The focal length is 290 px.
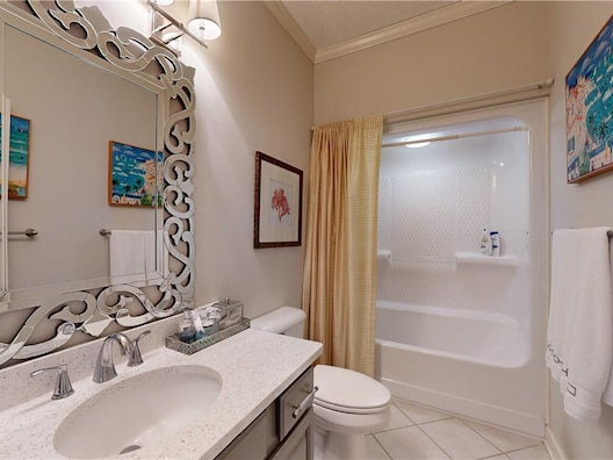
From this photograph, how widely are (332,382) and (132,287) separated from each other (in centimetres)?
108

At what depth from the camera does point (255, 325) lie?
1.55 metres

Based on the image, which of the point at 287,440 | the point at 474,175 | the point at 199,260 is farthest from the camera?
the point at 474,175

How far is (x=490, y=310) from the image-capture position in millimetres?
2655

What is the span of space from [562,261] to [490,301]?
5.26 ft

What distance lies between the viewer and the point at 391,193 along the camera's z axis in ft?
10.3

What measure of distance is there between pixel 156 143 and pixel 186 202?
10.3 inches

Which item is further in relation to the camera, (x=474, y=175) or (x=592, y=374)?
(x=474, y=175)

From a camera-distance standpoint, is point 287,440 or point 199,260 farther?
point 199,260

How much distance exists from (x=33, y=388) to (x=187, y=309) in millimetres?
533

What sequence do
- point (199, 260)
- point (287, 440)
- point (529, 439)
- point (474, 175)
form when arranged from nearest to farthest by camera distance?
point (287, 440), point (199, 260), point (529, 439), point (474, 175)

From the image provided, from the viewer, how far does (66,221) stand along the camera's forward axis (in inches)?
32.9

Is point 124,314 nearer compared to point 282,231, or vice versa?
point 124,314

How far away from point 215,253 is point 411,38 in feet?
6.52

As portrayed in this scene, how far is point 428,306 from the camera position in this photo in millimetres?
2897

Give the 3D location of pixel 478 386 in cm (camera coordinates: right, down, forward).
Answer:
(110, 101, 194)

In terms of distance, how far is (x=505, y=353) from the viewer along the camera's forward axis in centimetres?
248

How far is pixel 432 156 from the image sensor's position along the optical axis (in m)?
2.91

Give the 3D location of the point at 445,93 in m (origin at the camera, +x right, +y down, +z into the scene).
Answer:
(0.91, -0.91, 1.98)

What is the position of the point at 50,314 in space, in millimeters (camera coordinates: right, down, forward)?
(-745, 244, 789)

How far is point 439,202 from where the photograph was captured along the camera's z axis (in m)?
2.91

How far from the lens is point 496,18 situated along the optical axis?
6.13ft

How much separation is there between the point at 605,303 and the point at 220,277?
4.78 ft
